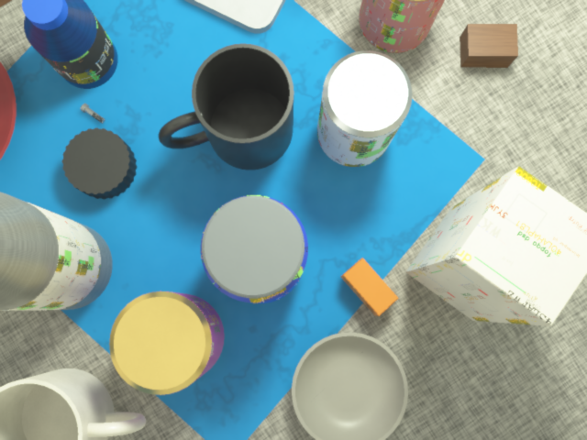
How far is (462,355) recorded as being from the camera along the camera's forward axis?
2.086 ft

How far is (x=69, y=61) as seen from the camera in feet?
1.93

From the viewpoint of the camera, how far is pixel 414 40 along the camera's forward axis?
25.17 inches

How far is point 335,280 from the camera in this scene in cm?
64.1

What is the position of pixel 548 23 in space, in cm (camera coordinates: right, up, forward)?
(23.4, 18.0, 67.2)

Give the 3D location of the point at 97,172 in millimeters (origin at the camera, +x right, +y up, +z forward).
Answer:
(-166, 40, 621)

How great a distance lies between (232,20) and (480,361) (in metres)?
0.37

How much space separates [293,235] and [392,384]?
7.37 inches

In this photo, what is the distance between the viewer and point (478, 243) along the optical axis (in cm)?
45.2

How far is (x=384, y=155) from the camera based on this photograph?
65.5 centimetres

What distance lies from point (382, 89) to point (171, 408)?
32.2 centimetres

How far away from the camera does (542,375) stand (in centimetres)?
63.4

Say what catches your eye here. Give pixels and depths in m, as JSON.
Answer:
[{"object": "block", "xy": [488, 45], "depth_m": 0.637}, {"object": "jar", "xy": [254, 249], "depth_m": 0.512}]

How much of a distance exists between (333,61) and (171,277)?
0.794ft

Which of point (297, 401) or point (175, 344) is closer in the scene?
point (175, 344)

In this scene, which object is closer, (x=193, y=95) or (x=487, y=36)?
(x=193, y=95)

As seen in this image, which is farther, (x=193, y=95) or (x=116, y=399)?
(x=116, y=399)

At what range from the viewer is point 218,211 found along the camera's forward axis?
0.52 meters
